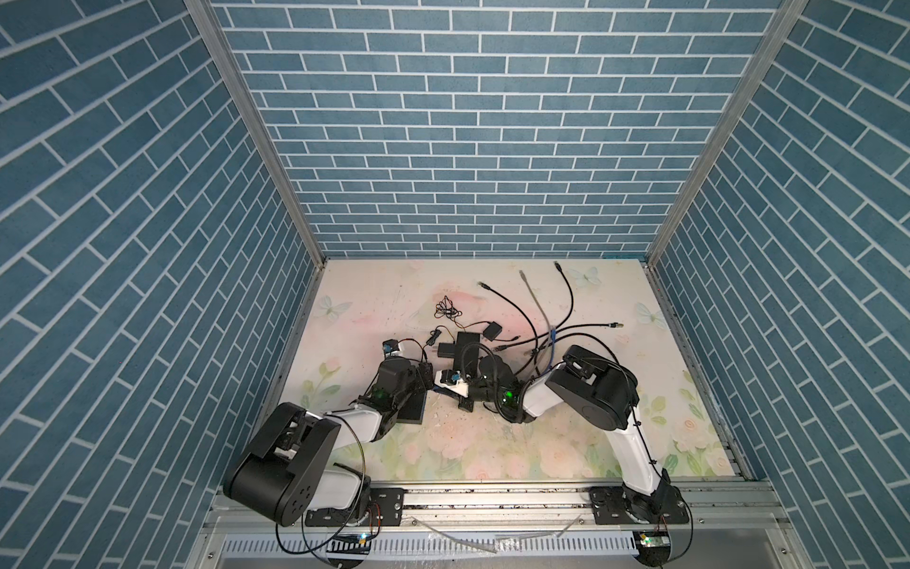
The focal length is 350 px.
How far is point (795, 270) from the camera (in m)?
0.72
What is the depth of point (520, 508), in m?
0.77
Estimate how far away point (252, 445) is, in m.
0.45
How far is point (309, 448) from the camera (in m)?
0.45
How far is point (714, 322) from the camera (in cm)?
96.5
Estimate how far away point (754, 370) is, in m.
0.83
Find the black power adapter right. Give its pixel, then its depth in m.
(494, 329), 1.040 m
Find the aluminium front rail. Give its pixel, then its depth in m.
(400, 508), 0.746 m
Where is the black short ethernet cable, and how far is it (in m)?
(482, 285), 1.161 m
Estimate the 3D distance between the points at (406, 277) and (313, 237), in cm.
33.7
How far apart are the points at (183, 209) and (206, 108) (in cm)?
24.2
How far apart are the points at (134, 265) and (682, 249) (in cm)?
134.3
